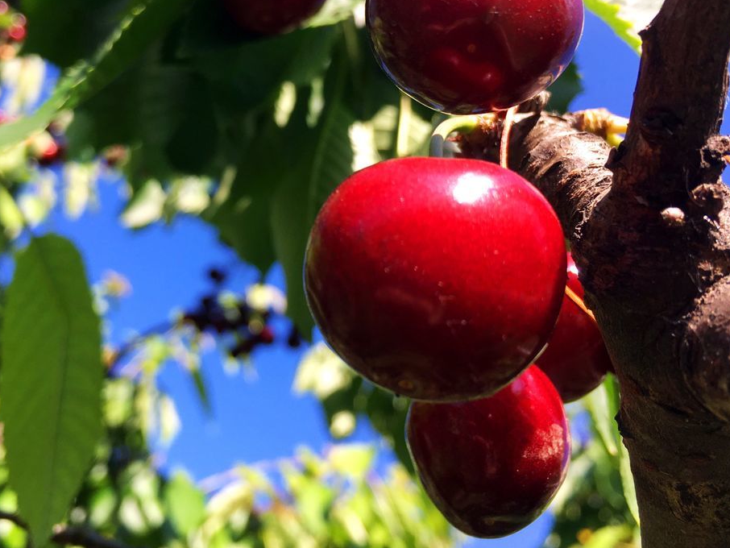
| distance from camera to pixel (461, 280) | 10 cm |
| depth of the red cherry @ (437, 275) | 10 cm |
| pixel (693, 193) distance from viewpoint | 10 cm |
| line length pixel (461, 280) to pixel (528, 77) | 3 cm |
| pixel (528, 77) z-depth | 12 cm |
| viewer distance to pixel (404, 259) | 11 cm |
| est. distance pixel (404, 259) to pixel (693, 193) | 3 cm |
